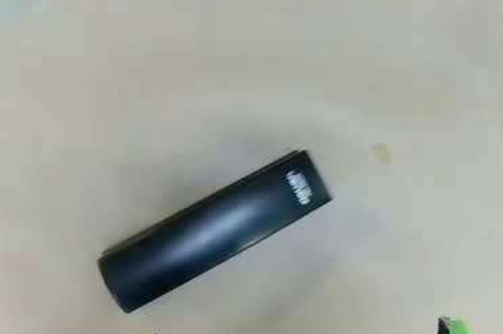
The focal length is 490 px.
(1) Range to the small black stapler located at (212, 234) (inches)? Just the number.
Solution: 8.3
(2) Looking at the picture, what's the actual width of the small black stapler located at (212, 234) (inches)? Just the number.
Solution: 1.1
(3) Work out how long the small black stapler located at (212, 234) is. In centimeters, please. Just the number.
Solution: 10.9
